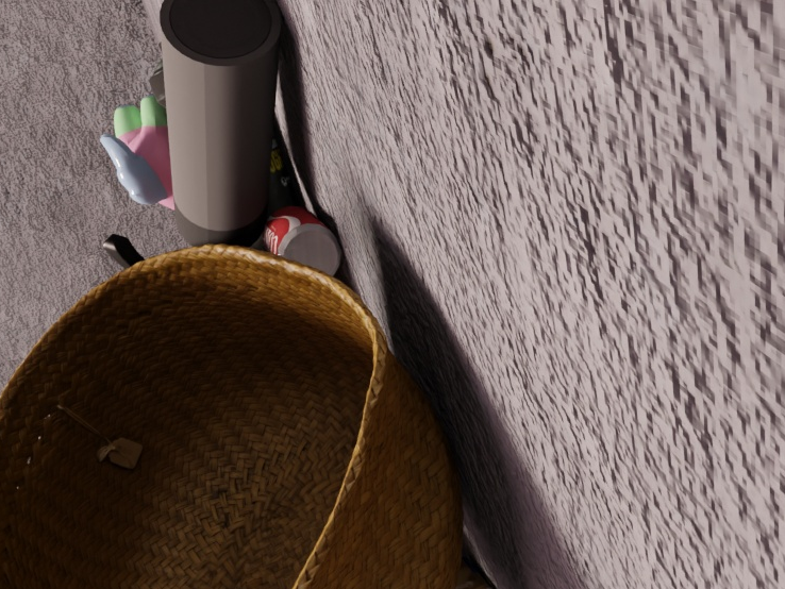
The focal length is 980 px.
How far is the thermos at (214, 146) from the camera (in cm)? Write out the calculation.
Edge pixels: (221, 30), (216, 244)
Actual size across the line of sight ≈ 20.2 cm
Apparent size = √((221 − 216)² + (244 − 30)²) = 214 px
Distance = focal length × actual size ÷ apparent size = 980 × 20.2 ÷ 214 = 92.5 cm
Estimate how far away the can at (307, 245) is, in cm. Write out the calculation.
Edge pixels: (266, 224), (341, 254)
Actual size across the line of sight ≈ 7.0 cm
Apparent size = √((341 − 266)² + (254 − 224)²) = 81 px
Distance = focal length × actual size ÷ apparent size = 980 × 7.0 ÷ 81 = 84.7 cm
